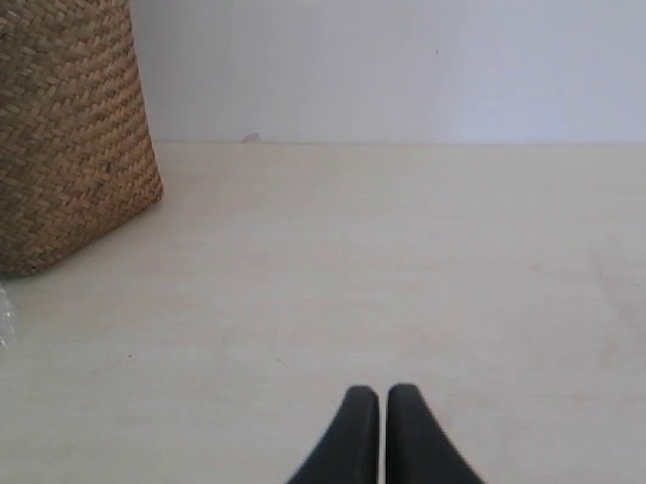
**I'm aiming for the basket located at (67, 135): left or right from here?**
Left, as far as I can tell.

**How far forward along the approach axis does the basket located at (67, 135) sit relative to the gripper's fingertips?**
Estimated 13.8 in.

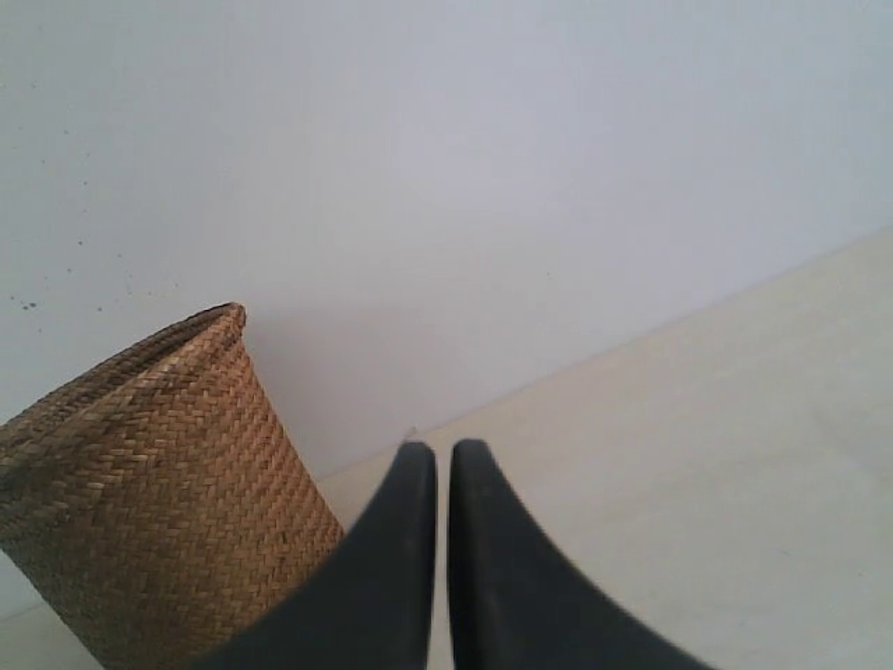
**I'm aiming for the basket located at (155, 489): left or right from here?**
Left, as far as I can tell.

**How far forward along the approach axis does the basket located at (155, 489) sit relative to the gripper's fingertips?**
Estimated 11.9 in.

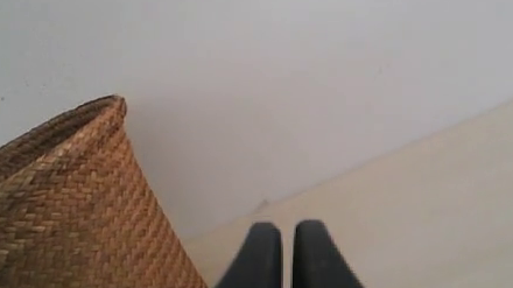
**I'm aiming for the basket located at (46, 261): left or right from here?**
Left, as far as I can tell.

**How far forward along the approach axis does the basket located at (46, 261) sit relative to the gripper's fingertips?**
Estimated 11.8 in.

